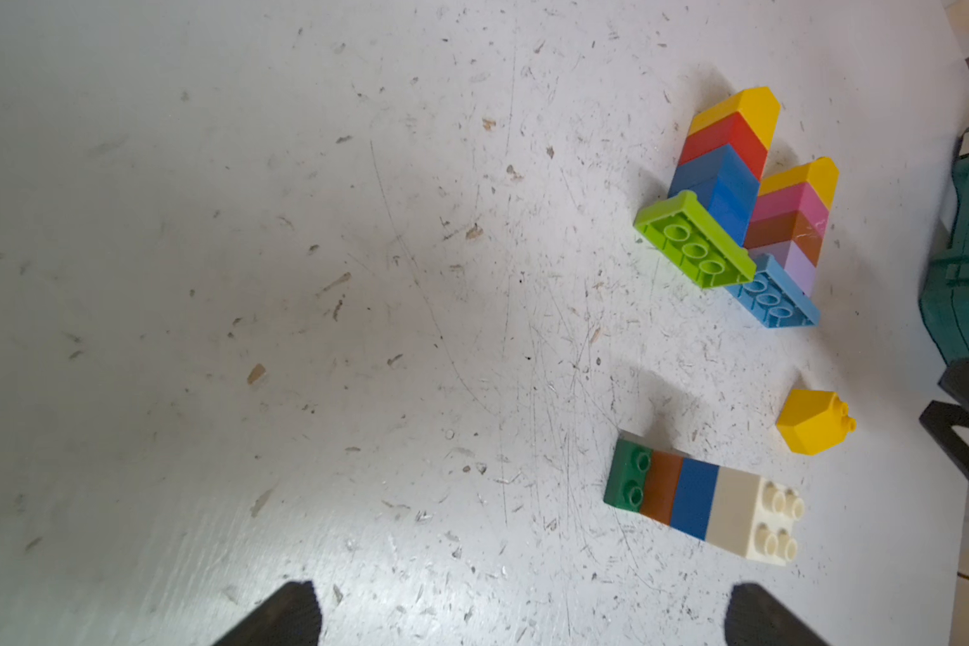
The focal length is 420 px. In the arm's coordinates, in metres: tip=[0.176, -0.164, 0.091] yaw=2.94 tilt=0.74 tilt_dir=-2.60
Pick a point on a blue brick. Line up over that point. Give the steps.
Blue brick: pixel (772, 295)
Spot straight below the gripper: (405, 507)
Gap right in the image ~ 0.215 m
Gap up in the image ~ 0.090 m
Image right, in the arm's axes = (cos(yaw), sin(yaw)) = (cos(2.94), sin(2.94)) = (-0.980, 0.200)
Image up, in the arm's axes = (-sin(yaw), cos(yaw)) = (-0.200, -0.980)
Move = gap right * image right + gap up * image up = 0.215 * (-0.980, 0.200) + 0.090 * (-0.200, -0.980) = (-0.229, -0.045) m
Target = tip + move = (0.176, -0.164) + (-0.229, -0.045) = (-0.053, -0.209) m
Distance to move = sqrt((-0.229)**2 + (-0.045)**2) = 0.233 m
Lined up already (within 0.02 m)? 0.233 >= 0.02, so no
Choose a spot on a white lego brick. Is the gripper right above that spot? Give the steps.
White lego brick: pixel (755, 506)
Spot straight below the gripper: (405, 507)
Gap right in the image ~ 0.118 m
Gap up in the image ~ -0.002 m
Image right, in the arm's axes = (cos(yaw), sin(yaw)) = (cos(2.94), sin(2.94)) = (-0.980, 0.200)
Image up, in the arm's axes = (-sin(yaw), cos(yaw)) = (-0.200, -0.980)
Move = gap right * image right + gap up * image up = 0.118 * (-0.980, 0.200) + (-0.002) * (-0.200, -0.980) = (-0.115, 0.026) m
Target = tip + move = (0.176, -0.164) + (-0.115, 0.026) = (0.061, -0.138) m
Distance to move = sqrt((-0.115)**2 + 0.026**2) = 0.118 m
Lined up (within 0.02 m)? 0.118 >= 0.02, so no
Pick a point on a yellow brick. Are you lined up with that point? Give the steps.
Yellow brick: pixel (818, 174)
Spot straight below the gripper: (405, 507)
Gap right in the image ~ 0.241 m
Gap up in the image ~ 0.160 m
Image right, in the arm's axes = (cos(yaw), sin(yaw)) = (cos(2.94), sin(2.94)) = (-0.980, 0.200)
Image up, in the arm's axes = (-sin(yaw), cos(yaw)) = (-0.200, -0.980)
Move = gap right * image right + gap up * image up = 0.241 * (-0.980, 0.200) + 0.160 * (-0.200, -0.980) = (-0.268, -0.109) m
Target = tip + move = (0.176, -0.164) + (-0.268, -0.109) = (-0.092, -0.273) m
Distance to move = sqrt((-0.268)**2 + (-0.109)**2) = 0.289 m
Lined up (within 0.02 m)? 0.289 >= 0.02, so no
